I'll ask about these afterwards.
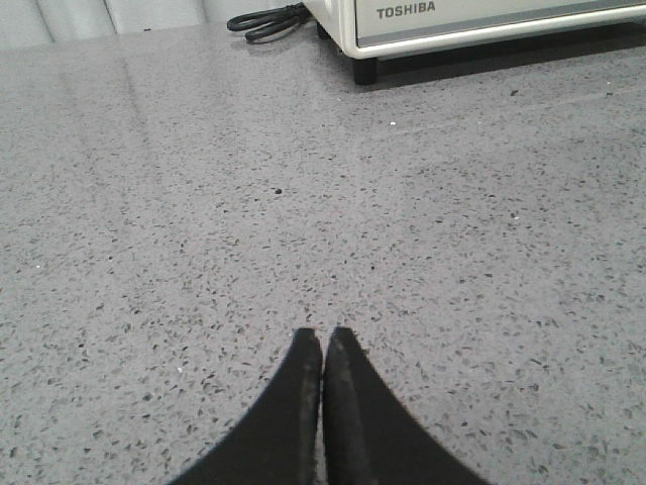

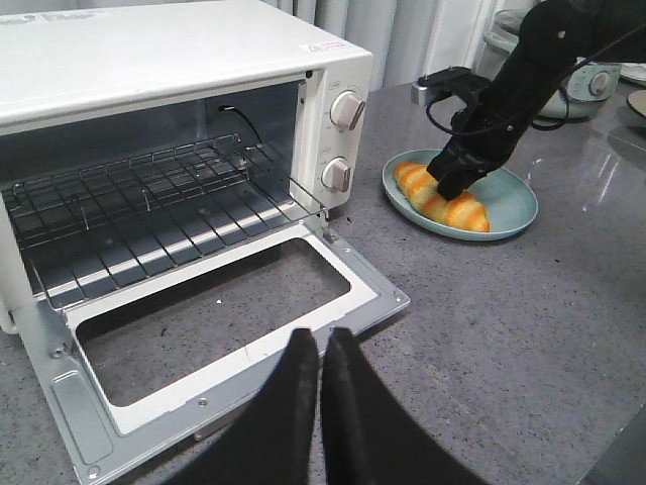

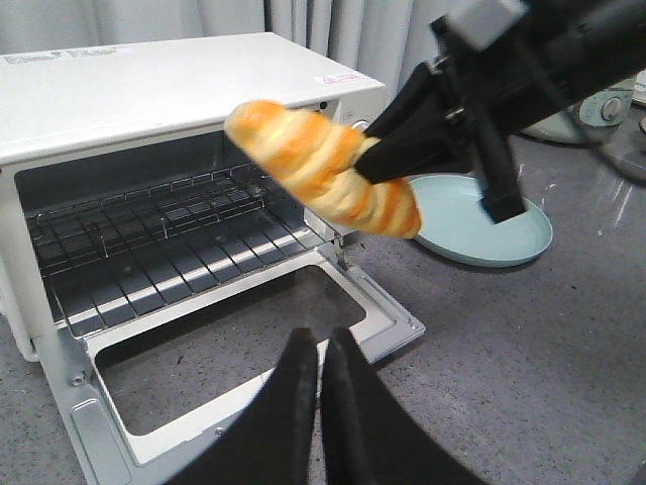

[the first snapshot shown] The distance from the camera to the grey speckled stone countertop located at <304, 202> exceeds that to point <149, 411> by 3.6 inches.
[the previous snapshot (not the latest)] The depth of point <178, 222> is 19.1 inches.
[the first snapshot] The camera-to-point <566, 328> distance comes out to 6.7 inches.
